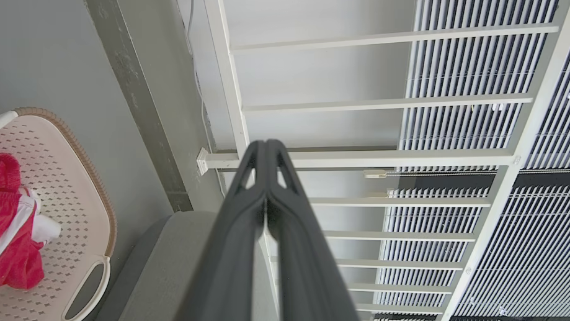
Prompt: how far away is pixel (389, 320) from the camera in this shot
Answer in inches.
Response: Approximately 59.3 inches.

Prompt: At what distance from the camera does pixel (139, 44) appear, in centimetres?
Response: It's 67.0 centimetres away.

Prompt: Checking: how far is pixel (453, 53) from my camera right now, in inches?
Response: Depth: 30.5 inches.

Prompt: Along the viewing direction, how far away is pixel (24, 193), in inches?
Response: 15.2 inches, roughly.

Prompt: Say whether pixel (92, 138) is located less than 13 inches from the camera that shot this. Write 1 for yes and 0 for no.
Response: 0

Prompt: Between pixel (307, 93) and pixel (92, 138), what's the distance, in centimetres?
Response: Just about 72.8 centimetres.

